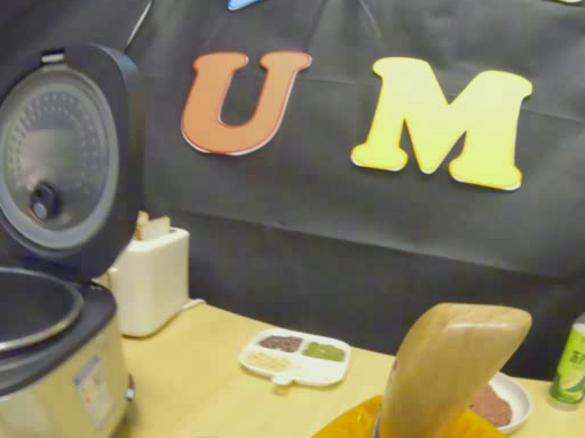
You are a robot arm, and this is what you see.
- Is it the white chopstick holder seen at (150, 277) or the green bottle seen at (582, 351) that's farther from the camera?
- The white chopstick holder is more distant.
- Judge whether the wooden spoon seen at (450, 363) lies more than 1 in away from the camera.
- Yes.
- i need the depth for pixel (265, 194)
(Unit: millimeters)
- Around 796 mm.
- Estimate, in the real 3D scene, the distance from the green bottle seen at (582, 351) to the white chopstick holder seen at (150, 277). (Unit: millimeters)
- I get 653 mm.
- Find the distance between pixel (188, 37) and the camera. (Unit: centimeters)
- I'd estimate 84.9 cm.
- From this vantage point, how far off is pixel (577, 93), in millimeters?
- About 577 mm from the camera.
